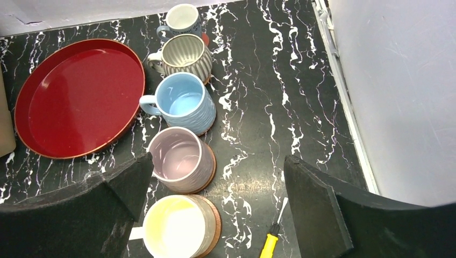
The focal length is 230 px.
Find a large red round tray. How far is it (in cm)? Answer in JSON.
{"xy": [80, 97], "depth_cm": 54.1}
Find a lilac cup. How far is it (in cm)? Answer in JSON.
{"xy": [177, 157], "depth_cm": 44.0}
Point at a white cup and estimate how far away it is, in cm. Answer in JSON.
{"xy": [182, 19], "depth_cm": 47.9}
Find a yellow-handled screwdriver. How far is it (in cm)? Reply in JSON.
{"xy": [271, 242], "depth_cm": 38.2}
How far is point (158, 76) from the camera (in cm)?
54.3
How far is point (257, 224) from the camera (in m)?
0.41
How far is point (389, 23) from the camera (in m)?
0.36
